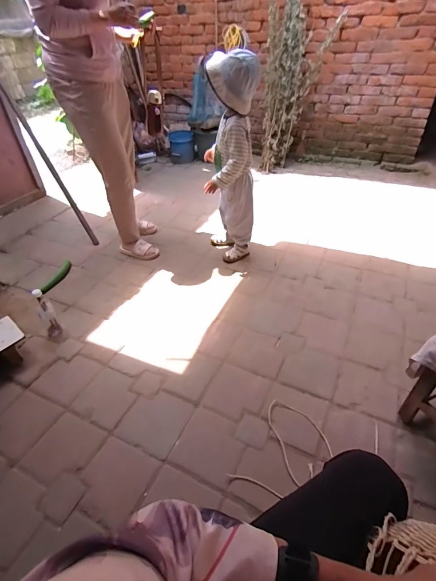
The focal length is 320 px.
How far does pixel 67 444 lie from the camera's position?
1043mm

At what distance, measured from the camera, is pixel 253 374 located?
1227 mm

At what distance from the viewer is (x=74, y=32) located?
4.071 ft

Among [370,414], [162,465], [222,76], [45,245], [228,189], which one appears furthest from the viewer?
[45,245]

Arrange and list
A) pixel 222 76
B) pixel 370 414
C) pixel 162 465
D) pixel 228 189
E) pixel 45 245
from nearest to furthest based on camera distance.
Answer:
1. pixel 162 465
2. pixel 370 414
3. pixel 222 76
4. pixel 228 189
5. pixel 45 245

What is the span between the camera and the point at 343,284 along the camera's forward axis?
1654 millimetres

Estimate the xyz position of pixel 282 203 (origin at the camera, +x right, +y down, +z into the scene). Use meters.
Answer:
(0.506, -0.675, 2.505)

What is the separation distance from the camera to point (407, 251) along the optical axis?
6.192 feet

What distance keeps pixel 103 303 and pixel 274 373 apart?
888 millimetres

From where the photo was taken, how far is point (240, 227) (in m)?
1.71

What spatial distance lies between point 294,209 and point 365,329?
4.229ft

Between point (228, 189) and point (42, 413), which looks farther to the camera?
point (228, 189)

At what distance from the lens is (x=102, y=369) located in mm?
1284

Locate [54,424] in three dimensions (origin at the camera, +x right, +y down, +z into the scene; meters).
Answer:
(-0.563, 0.463, 1.110)

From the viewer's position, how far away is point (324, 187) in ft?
8.69

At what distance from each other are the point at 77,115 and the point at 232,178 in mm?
746

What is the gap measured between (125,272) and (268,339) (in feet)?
2.94

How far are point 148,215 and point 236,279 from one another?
943mm

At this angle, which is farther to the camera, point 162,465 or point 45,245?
point 45,245

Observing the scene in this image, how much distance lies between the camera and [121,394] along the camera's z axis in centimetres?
118.4

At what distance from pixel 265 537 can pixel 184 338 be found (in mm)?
1085

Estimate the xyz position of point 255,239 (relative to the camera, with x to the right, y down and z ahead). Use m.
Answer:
(0.229, -0.310, 1.969)
